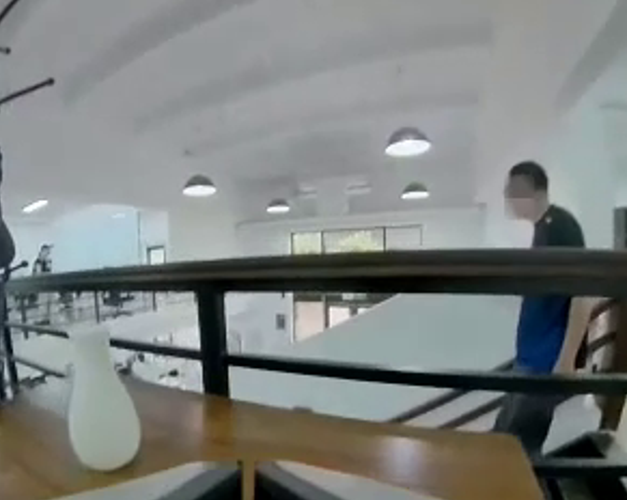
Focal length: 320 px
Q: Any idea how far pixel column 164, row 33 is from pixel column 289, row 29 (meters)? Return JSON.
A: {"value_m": 1.390}
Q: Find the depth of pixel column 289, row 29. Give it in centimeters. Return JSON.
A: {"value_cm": 341.1}
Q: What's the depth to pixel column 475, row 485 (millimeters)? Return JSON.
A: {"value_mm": 341}
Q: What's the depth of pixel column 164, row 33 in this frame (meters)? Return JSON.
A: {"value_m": 3.185}
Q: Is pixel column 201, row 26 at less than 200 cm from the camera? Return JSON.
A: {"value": false}
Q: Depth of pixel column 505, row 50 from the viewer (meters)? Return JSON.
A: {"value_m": 3.103}
